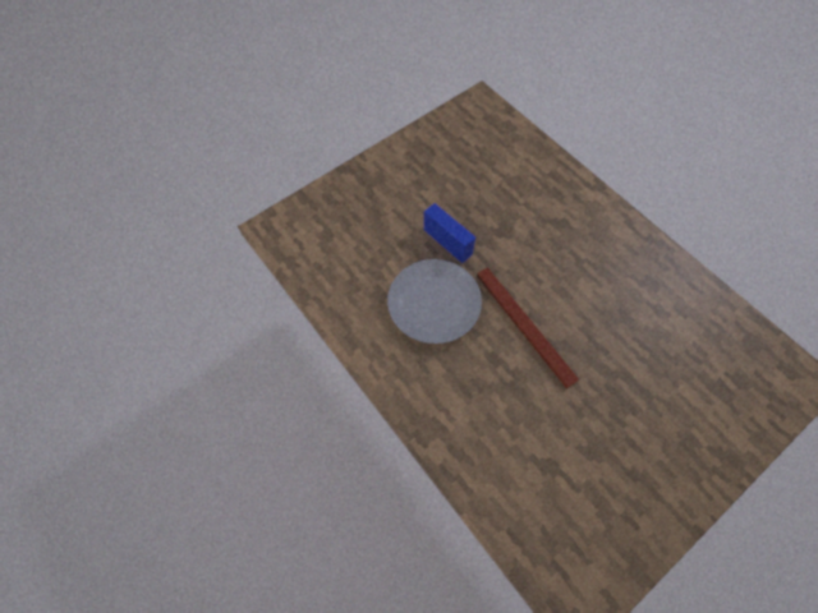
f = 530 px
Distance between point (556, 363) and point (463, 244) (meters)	0.222
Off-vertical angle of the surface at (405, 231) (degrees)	90
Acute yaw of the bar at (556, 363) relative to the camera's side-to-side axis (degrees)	57
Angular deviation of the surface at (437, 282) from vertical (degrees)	89
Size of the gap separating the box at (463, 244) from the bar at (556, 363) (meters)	0.031
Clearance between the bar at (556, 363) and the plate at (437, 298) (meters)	0.015
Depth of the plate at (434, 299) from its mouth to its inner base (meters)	0.013
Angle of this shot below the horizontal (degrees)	64
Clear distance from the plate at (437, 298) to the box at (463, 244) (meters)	0.016
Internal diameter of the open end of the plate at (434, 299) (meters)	0.139
